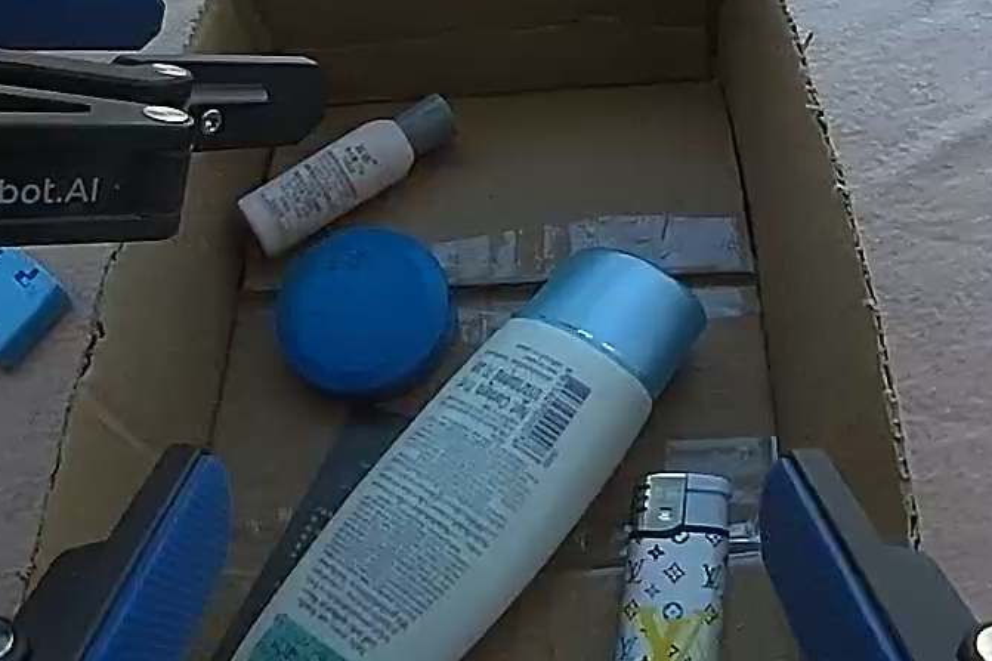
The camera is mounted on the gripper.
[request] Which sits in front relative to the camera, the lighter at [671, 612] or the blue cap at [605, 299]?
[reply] The lighter is the nearer one.
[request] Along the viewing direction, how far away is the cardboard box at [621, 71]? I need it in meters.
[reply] About 0.298 m from the camera.
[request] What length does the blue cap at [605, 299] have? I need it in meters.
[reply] It comes to about 0.039 m.
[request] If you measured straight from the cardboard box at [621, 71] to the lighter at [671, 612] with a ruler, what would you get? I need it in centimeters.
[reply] Approximately 17.7 cm.
